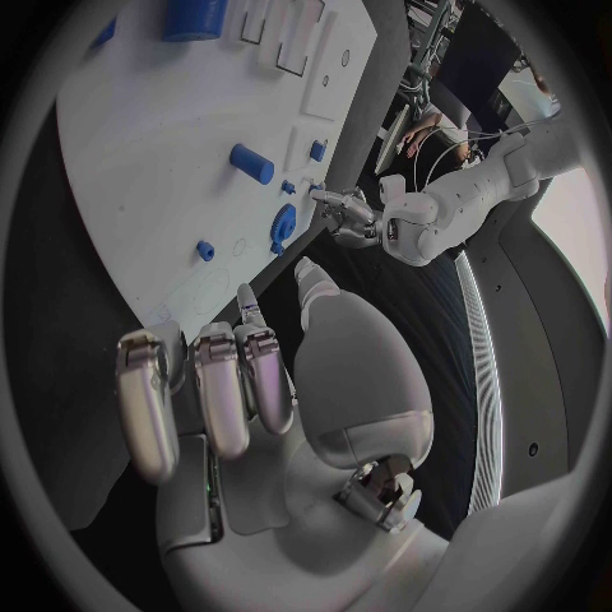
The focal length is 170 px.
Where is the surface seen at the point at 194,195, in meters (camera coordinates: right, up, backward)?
(-0.082, 0.068, -0.106)

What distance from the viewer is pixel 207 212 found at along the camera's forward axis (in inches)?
5.02

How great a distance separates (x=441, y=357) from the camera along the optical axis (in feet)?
3.37

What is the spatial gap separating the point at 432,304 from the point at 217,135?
1.77 metres

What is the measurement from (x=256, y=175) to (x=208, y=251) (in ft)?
0.23

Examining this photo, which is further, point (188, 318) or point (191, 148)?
point (188, 318)

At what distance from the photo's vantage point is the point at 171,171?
79 mm

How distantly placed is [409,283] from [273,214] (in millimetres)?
1425

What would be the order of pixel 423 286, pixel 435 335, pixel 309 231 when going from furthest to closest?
pixel 423 286 → pixel 435 335 → pixel 309 231

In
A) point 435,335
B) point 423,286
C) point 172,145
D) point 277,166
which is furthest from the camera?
point 423,286

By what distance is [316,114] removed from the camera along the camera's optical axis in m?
0.17

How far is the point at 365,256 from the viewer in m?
1.18

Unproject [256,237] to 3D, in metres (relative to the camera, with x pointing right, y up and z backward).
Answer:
(-0.067, 0.082, -0.244)

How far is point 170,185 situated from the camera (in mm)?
83

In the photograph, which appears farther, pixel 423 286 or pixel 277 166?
pixel 423 286

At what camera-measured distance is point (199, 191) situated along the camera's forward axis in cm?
10.8

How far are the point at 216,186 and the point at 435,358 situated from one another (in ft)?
4.64

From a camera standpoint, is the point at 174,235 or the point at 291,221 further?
the point at 291,221

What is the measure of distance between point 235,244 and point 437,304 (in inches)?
71.87

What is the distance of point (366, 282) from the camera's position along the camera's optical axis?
1049 mm

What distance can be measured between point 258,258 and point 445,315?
1828mm

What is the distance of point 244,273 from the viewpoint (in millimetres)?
270

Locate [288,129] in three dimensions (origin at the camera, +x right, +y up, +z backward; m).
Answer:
(-0.015, 0.167, -0.160)
